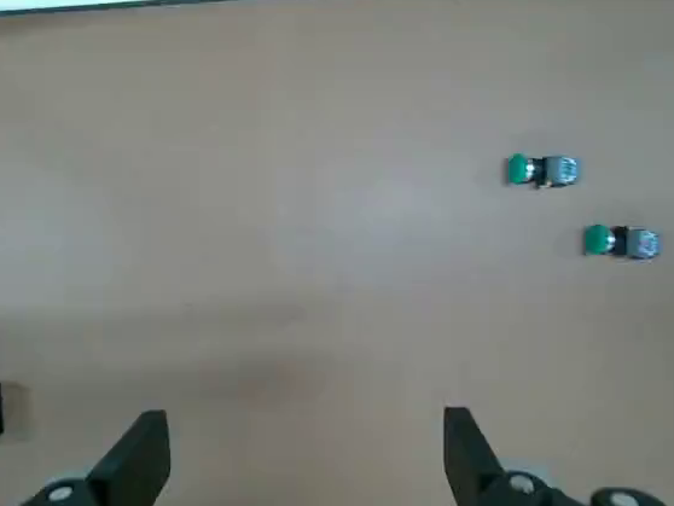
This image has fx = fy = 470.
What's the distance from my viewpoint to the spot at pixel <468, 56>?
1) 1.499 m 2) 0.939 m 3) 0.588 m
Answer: 3)
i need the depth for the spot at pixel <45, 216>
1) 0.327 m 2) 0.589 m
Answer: 2)
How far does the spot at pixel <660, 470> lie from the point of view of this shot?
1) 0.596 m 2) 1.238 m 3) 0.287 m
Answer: 1)
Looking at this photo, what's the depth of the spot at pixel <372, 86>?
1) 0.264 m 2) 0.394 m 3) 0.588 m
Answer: 3)
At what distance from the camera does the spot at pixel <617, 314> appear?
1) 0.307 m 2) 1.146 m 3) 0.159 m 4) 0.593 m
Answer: 4)
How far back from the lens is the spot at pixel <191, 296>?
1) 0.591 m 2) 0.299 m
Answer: 1)
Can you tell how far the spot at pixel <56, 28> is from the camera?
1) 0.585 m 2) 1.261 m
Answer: 1)
